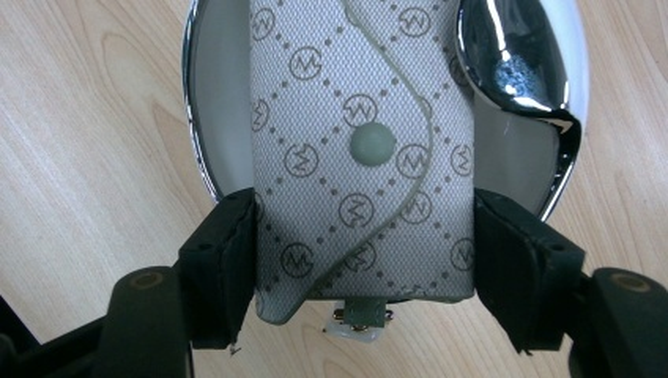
Question: How much distance separates the camera from pixel <279, 29>?
Answer: The range from the camera to pixel <279, 29> is 3.0 in.

Question: Where along the depth axis is pixel <657, 142>, counting from the camera?
Answer: Pixel <657, 142> has a depth from the camera of 8.8 in.

Question: What's the straight distance from pixel <657, 142> over to pixel <218, 33>?
Answer: Taking depth into account, pixel <657, 142> and pixel <218, 33> are 10.8 in apart.

